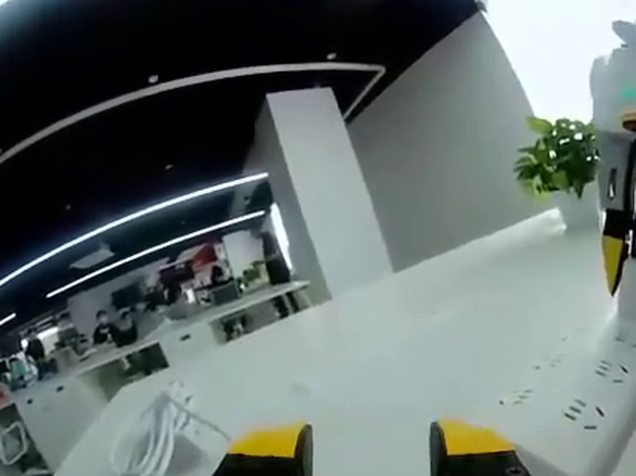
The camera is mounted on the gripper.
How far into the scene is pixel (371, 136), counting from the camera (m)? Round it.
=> 3.72
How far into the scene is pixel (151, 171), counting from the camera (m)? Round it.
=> 3.46
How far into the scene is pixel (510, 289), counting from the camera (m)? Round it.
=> 0.44
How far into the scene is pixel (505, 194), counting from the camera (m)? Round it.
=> 2.33
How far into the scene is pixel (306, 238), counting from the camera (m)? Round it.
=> 2.81
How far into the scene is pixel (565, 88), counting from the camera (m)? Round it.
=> 1.60
